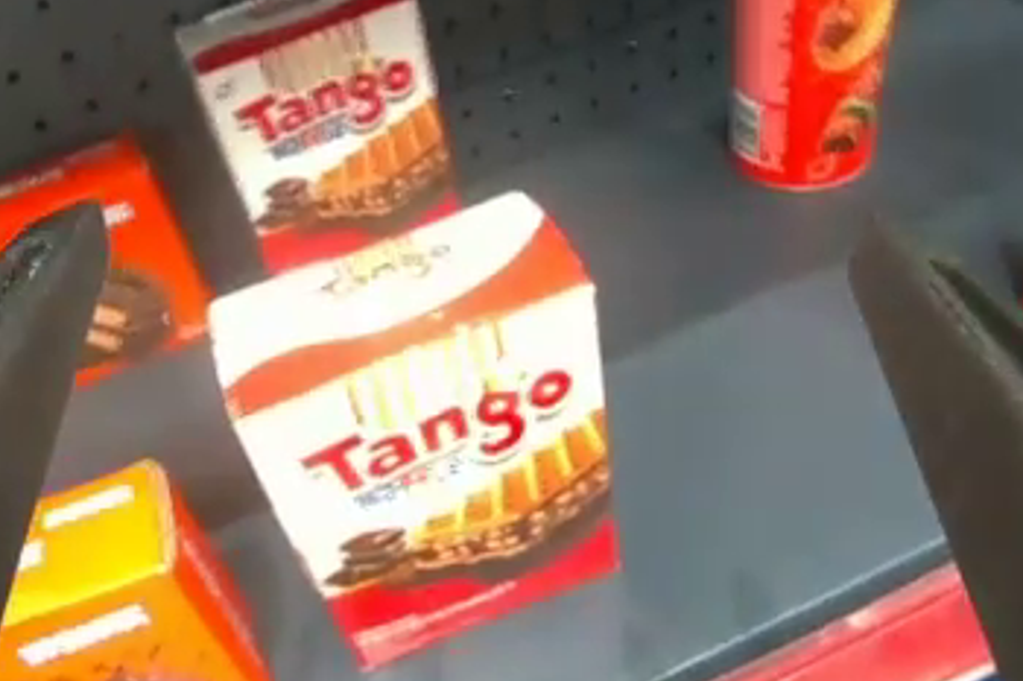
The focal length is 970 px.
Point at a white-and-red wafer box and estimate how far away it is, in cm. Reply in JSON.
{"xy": [407, 358], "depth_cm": 24.3}
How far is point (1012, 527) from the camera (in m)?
0.09
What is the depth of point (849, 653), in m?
0.31
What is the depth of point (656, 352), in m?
0.41
